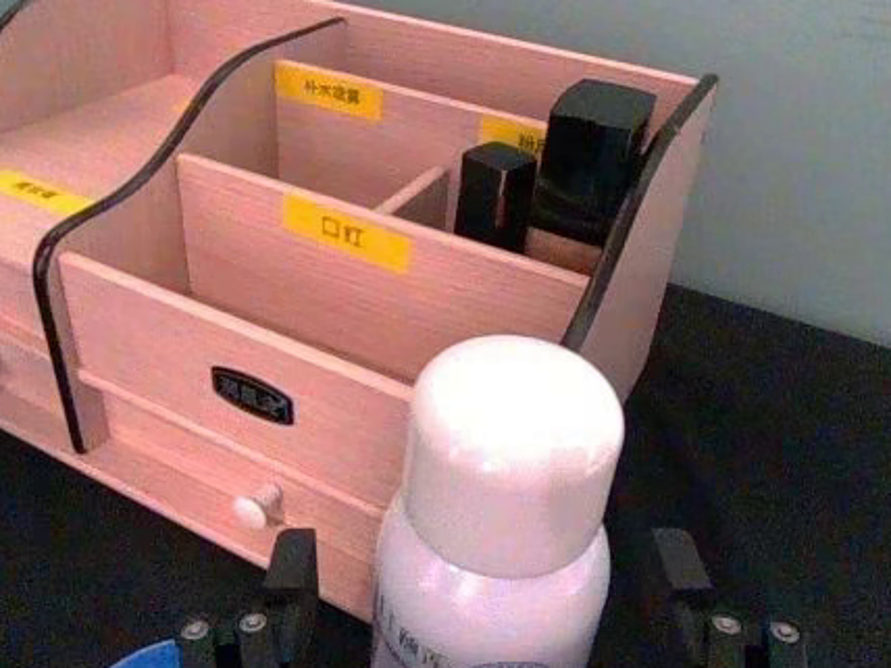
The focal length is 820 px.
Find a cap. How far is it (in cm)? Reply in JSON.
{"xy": [517, 429], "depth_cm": 12.7}
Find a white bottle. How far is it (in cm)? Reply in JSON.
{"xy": [494, 564], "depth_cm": 13.3}
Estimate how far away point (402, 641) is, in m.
0.152
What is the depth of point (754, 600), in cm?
27.4
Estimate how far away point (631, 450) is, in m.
0.331
